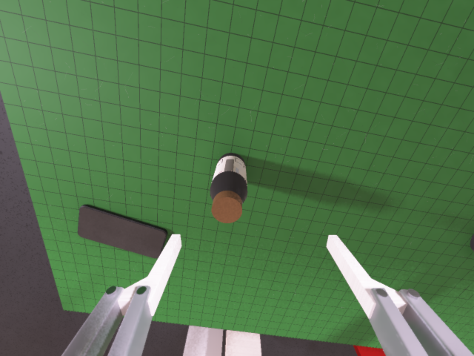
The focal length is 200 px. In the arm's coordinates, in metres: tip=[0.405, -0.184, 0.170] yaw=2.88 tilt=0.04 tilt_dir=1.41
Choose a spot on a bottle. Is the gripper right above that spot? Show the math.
Bottle: pixel (229, 188)
Going straight down, the gripper lands at: (246, 162)
Offset right in the picture ≈ -0.021 m
Offset up in the picture ≈ 0.008 m (as if seen from straight overhead; perspective puts the point's pixel below the landing spot)
Picture right, in the arm's axes = (cos(yaw), sin(yaw)) = (cos(2.88), sin(2.88)) = (-0.966, 0.259)
Picture up, in the arm's axes = (-sin(yaw), cos(yaw)) = (-0.259, -0.966)
Move = offset right × picture right + offset up × picture up = -0.021 × (-0.966, 0.259) + 0.008 × (-0.259, -0.966) = (0.018, -0.013) m
Goal = tip + move = (0.405, -0.184) + (0.018, -0.013) = (0.423, -0.197) m
Distance to move = √(0.018² + (-0.013)²) = 0.022 m
Lined up (within 0.02 m)? 0.022 ≥ 0.02, so no
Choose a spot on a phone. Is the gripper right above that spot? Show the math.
Phone: pixel (121, 231)
Going straight down, the gripper lands at: (246, 162)
Offset right in the picture ≈ -0.218 m
Offset up in the picture ≈ -0.125 m
Picture right, in the arm's axes = (cos(yaw), sin(yaw)) = (cos(2.88), sin(2.88)) = (-0.966, 0.259)
Picture up, in the arm's axes = (-sin(yaw), cos(yaw)) = (-0.259, -0.966)
Move = offset right × picture right + offset up × picture up = -0.218 × (-0.966, 0.259) + (-0.125) × (-0.259, -0.966) = (0.243, 0.064) m
Goal = tip + move = (0.405, -0.184) + (0.243, 0.064) = (0.648, -0.120) m
Distance to move = √(0.243² + 0.064²) = 0.251 m
Lined up (within 0.02 m)? 0.251 ≥ 0.02, so no
